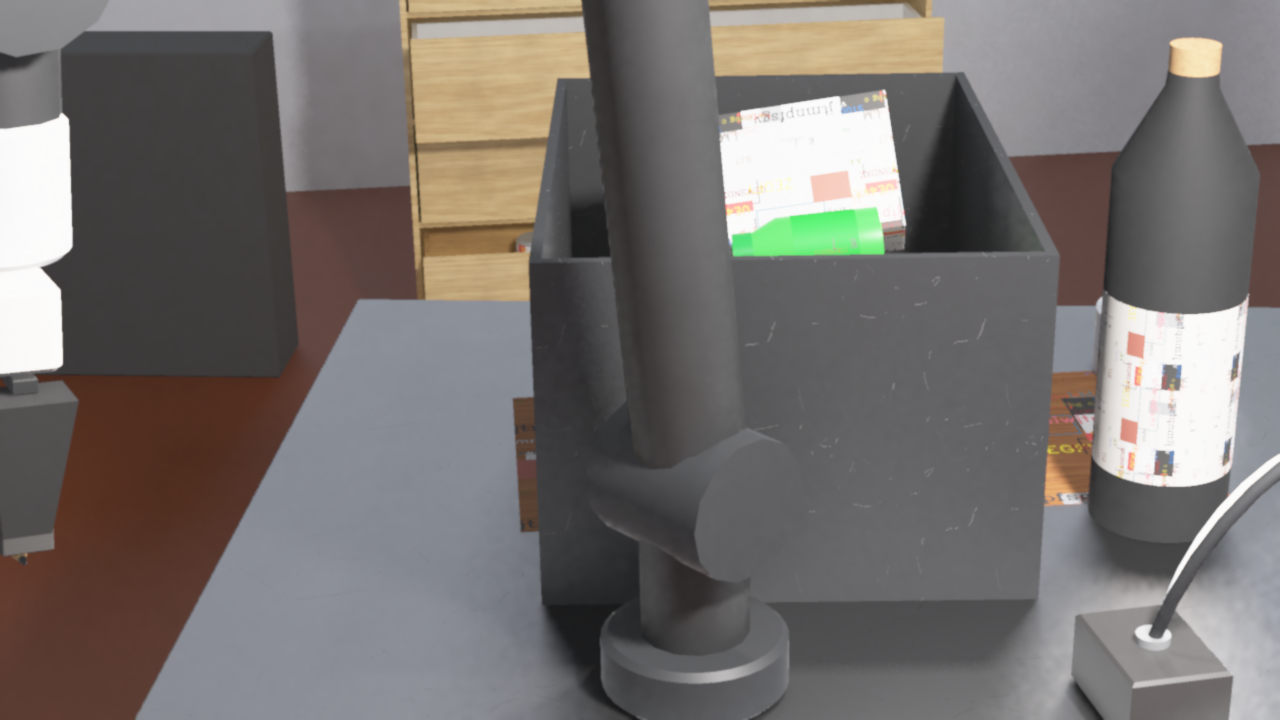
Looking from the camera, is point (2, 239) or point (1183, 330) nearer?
point (2, 239)

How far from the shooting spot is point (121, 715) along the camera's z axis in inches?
102.74

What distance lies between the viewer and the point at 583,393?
123.6 cm

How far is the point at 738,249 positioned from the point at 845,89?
251mm

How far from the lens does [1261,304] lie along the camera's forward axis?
3823 millimetres

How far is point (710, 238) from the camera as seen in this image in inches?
42.04

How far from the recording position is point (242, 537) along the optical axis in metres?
1.379

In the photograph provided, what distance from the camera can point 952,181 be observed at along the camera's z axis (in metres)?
1.590

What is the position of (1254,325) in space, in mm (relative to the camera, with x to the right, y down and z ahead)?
(487, -27, 1689)

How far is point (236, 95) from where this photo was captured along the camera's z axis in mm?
3396

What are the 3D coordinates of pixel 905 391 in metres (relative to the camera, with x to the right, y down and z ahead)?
(0.154, 0.018, 1.234)

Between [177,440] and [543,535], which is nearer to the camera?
[543,535]

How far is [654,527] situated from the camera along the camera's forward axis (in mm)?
1129

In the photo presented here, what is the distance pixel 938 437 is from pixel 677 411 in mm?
212

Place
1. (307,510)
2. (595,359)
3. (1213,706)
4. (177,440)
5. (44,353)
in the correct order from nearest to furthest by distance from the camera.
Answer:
(44,353), (1213,706), (595,359), (307,510), (177,440)

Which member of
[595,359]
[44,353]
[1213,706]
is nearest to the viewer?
[44,353]

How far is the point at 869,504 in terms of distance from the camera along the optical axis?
1.262m

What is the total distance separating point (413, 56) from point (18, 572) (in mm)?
910

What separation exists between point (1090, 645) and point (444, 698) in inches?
14.12

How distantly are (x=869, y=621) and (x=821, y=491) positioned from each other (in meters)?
0.083

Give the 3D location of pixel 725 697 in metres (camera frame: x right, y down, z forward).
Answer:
(0.046, 0.182, 1.150)

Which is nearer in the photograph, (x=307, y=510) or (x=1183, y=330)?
(x=1183, y=330)

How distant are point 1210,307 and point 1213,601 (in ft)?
0.581
